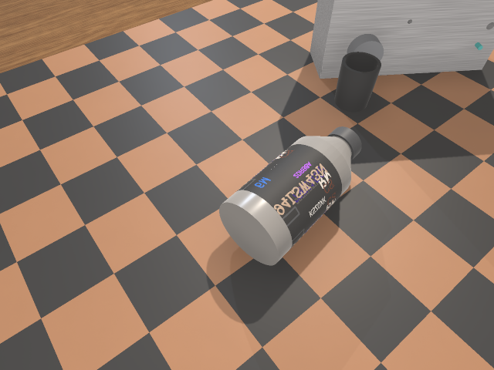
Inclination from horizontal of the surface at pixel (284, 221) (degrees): 44
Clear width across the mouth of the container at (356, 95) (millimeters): 33
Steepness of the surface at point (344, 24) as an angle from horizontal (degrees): 90
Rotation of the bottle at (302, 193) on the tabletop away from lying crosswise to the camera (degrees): 48
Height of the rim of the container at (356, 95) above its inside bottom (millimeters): 41
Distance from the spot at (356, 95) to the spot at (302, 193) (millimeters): 171
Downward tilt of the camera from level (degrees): 51
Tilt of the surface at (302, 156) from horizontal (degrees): 7
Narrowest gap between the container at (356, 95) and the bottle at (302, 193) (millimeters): 71
